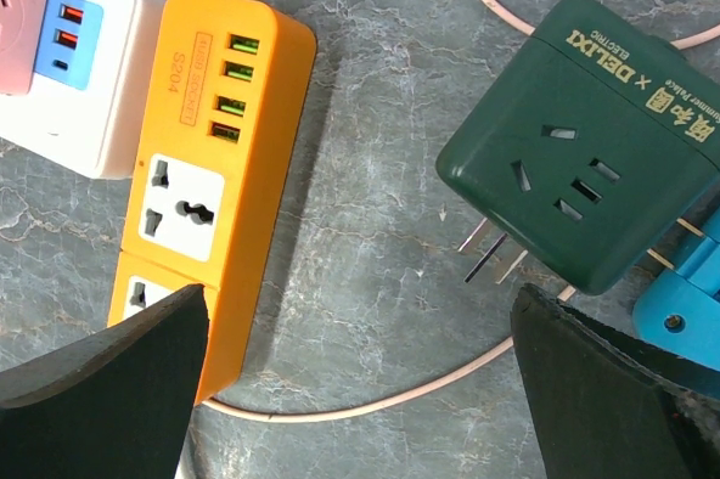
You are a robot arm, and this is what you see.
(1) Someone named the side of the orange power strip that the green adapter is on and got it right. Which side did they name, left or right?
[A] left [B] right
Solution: [B] right
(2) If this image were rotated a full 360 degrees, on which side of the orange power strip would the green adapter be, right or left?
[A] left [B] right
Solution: [B] right
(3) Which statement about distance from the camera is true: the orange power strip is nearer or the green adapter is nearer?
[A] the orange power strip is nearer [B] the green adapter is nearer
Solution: [B] the green adapter is nearer
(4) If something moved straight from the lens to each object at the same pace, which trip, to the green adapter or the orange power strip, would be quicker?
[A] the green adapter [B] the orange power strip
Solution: [A] the green adapter
